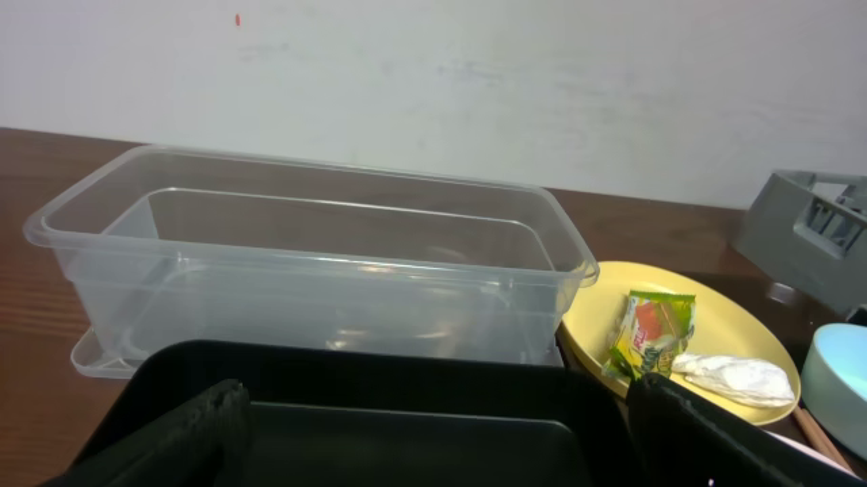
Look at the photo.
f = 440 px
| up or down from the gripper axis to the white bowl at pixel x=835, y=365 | Down. |
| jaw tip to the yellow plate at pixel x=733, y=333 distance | 38 centimeters. |
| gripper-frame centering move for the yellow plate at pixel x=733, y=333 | Right by 26 centimeters, down by 16 centimeters. |
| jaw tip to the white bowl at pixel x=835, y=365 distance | 36 centimeters. |
